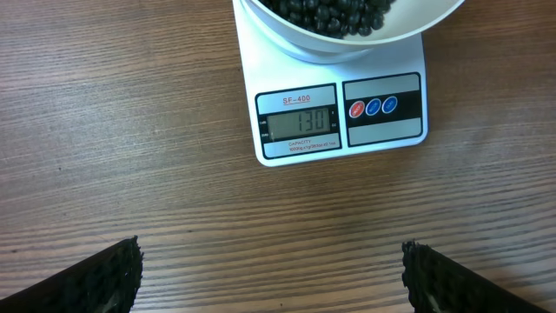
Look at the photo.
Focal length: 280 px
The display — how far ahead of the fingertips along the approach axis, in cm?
15.5 centimeters
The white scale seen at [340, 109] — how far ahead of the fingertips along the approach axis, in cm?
16.1 centimeters
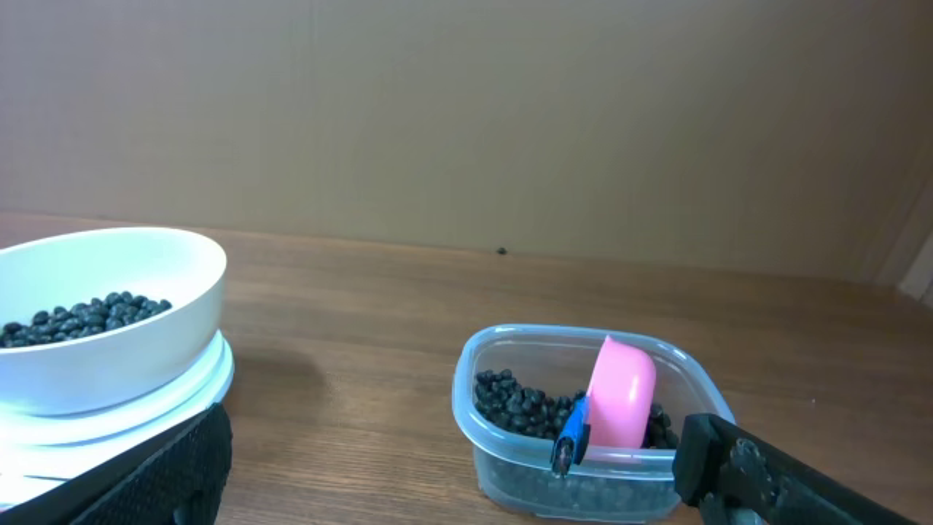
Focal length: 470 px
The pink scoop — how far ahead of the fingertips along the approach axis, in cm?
14.7 centimeters
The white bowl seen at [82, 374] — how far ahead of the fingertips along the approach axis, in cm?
13.3 centimeters
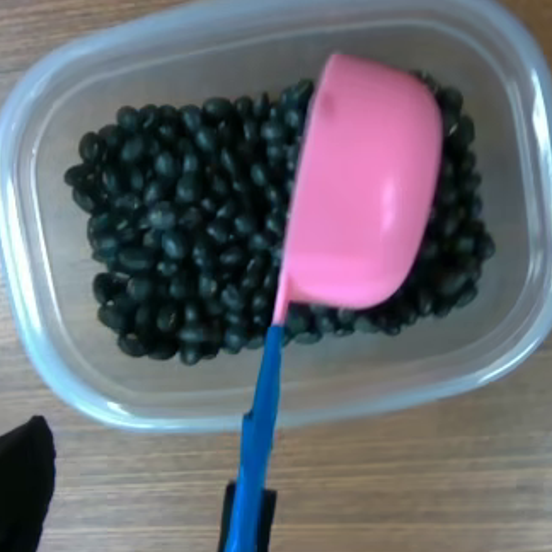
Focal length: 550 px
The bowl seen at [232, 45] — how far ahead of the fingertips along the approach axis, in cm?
9.4 centimeters
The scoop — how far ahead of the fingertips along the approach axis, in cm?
6.4 centimeters
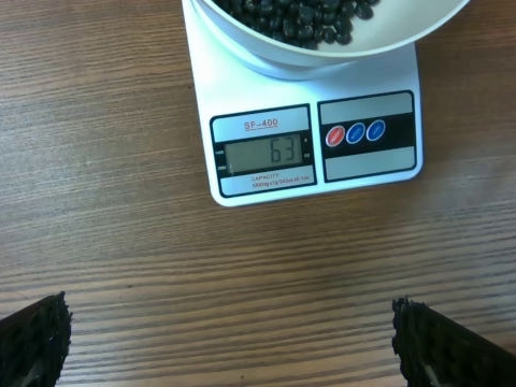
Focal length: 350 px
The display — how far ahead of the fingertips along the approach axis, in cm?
15.6 centimeters
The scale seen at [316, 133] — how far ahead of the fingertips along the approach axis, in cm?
16.1 centimeters
